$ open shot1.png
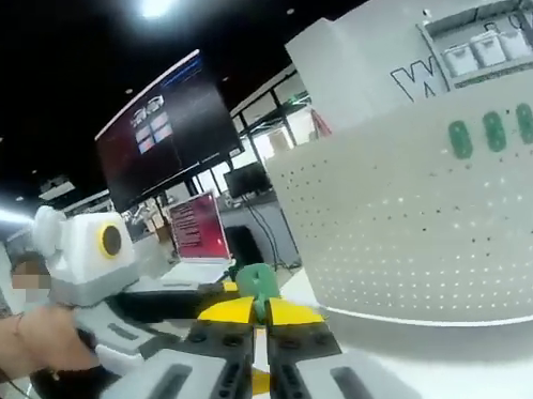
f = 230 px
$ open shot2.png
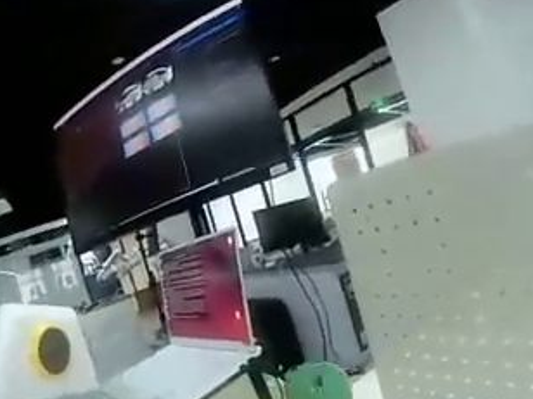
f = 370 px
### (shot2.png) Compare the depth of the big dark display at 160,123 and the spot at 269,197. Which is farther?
The spot at 269,197.

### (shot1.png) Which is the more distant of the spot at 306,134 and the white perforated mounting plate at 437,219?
The spot at 306,134.

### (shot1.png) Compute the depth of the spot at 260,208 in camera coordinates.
101.8 inches.

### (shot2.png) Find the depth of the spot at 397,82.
142.0 inches.

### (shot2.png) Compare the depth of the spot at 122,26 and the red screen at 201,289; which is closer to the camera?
The red screen at 201,289.

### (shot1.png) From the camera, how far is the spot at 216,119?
22.7 inches.

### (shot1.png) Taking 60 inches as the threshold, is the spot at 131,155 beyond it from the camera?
Nope.

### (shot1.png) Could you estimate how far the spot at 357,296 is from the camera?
15.7 inches.

